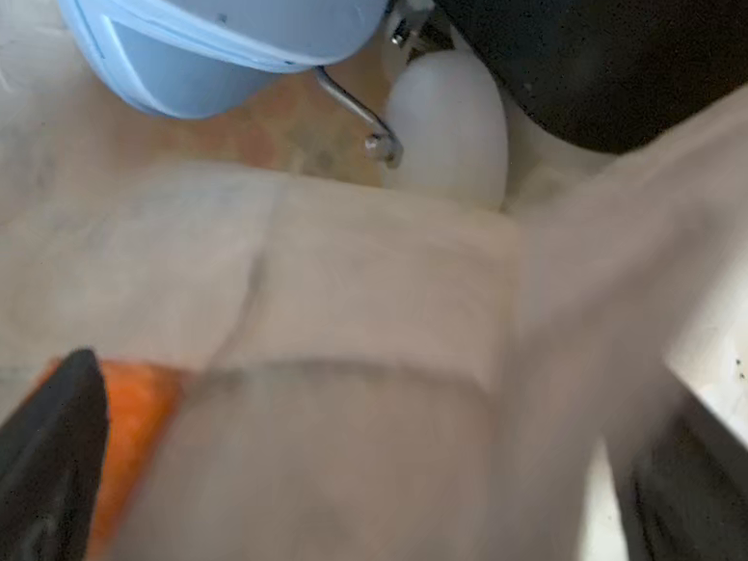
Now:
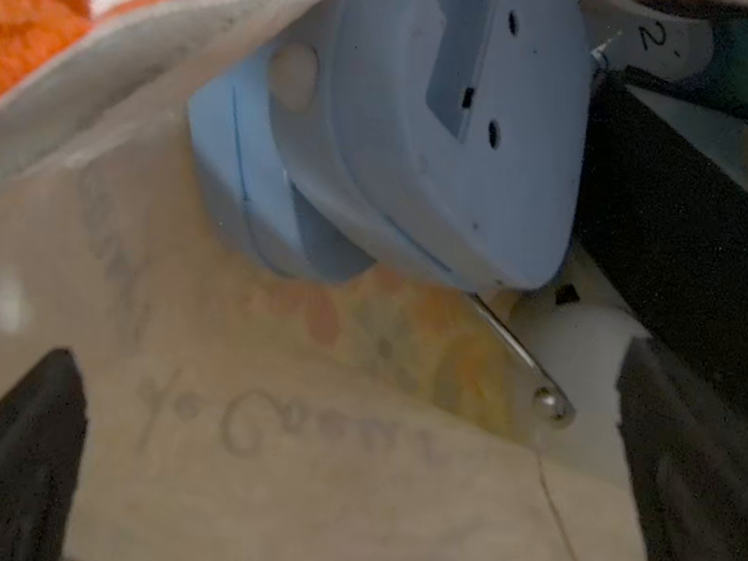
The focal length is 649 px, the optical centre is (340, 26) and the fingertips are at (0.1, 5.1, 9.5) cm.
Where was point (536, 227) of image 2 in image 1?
[331, 5]
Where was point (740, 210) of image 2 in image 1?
out of view
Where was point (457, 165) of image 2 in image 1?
out of view
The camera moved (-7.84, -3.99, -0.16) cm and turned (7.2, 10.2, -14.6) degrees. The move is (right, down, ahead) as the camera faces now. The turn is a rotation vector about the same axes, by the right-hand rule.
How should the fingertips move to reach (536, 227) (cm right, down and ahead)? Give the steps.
Same point in image 1: (331, 5)
Lens distortion: small
With the camera's turn undone = (331, 5) rotated by (-7.2, -10.2, 14.6) degrees = (210, 70)
Shift in x = 210 - 536 = -326 px
Pixels from centre = 210 - 340 = -130 px
Depth = (focal length * move right - pixels from centre * move ahead) / shift = (649 * (-7.84) - (-130) * (-0.16)) / (-326) = (-5088.16 - 20.8) / (-326) = -5108.96 / (-326) = 15.7 cm
Right of the camera: about 4.7 cm
Down from the camera: about 4.5 cm
Offset = (right, down, depth) - fingertips = (4.7, 4.5, 15.7) - (0.1, 5.1, 9.5) = (4.6, -0.6, 6.2) cm
Between the fingers? no
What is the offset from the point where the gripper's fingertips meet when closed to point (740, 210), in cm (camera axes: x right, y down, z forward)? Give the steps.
Same point in image 1: out of view, so can't triangulate
Depth: about 16.4 cm
Right of the camera: about 10.1 cm
Down from the camera: about 4.4 cm
Offset = (right, down, depth) - fingertips = (10.1, 4.4, 16.4) - (0.1, 5.1, 9.5) = (10.0, -0.7, 6.9) cm
Between the fingers? no
